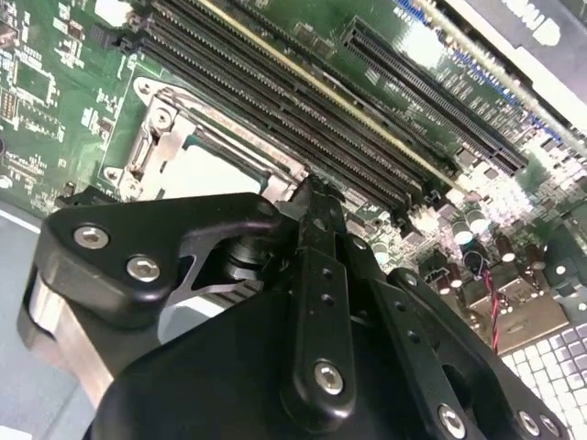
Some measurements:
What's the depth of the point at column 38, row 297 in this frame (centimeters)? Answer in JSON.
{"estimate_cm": 7.1}
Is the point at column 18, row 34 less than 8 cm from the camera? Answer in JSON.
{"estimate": false}
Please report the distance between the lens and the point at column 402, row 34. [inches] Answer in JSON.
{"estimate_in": 5.1}
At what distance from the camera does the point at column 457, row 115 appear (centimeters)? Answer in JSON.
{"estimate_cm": 13.5}
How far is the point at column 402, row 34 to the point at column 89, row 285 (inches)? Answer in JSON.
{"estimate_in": 5.0}
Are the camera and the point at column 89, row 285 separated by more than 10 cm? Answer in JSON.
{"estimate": false}
